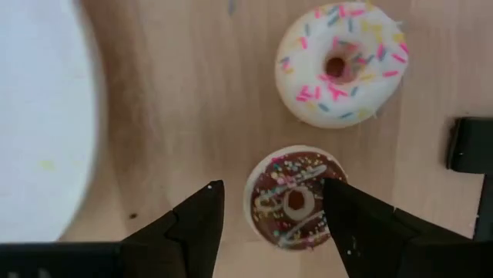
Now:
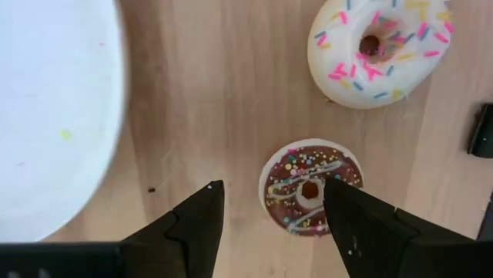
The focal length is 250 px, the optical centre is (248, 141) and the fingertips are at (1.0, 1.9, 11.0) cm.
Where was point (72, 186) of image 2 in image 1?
[50, 216]
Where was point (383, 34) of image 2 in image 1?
[346, 56]
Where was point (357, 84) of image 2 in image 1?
[322, 105]
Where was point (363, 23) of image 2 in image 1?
[324, 47]
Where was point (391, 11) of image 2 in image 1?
[349, 35]
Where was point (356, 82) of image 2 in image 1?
[322, 103]
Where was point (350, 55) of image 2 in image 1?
[314, 78]
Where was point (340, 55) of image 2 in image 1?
[304, 79]
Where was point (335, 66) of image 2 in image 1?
[300, 89]
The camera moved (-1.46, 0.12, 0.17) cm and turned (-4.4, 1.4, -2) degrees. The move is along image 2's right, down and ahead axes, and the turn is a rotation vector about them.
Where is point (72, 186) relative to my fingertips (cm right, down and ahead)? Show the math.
Match in image 1: (50, 216)
Lens distortion: small
Corrected for the turn = (50, 216) rotated by (4.4, -1.4, 2) degrees = (42, 190)
Disparity in x = 42 − 72 = -30 px
Pixels from centre = 42 − 248 = -206 px
Depth = (focal length × move right − pixels from centre × move ahead) / disparity = (250 × (-1.46) − (-206) × 0.17) / (-30) = (-365 − (-35.02)) / (-30) = -329.98 / (-30) = 11.0 cm
Right of the camera ≈ -7.9 cm
Down from the camera ≈ 2.0 cm
Offset = (right, down, depth) − fingertips = (-7.9, 2.0, 11.0) − (1.0, 1.9, 11.0) = (-8.9, 0.1, 0.0) cm
Between the fingers? no
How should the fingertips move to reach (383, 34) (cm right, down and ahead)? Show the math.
Match in image 1: (346, 56)
Lens distortion: small
Corrected for the turn = (346, 56) rotated by (4.4, -1.4, 2) degrees = (345, 38)
Disparity in x = 345 − 383 = -38 px
Pixels from centre = 345 − 248 = 97 px
Depth = (focal length × move right − pixels from centre × move ahead) / disparity = (250 × (-1.46) − 97 × 0.17) / (-38) = (-365 − 16.49) / (-38) = -381.49 / (-38) = 10.0 cm
Right of the camera = (x − centre x) × depth / focal length = (383 − 248) × 10.0 / 250 = 5.4 cm
Down from the camera = (y − centre y) × depth / focal length = (34 − 141) × 10.0 / 250 = -4.3 cm
Offset = (right, down, depth) − fingertips = (5.4, -4.3, 10.0) − (1.0, 1.9, 11.0) = (4.4, -6.2, -1.0) cm
Between the fingers? no
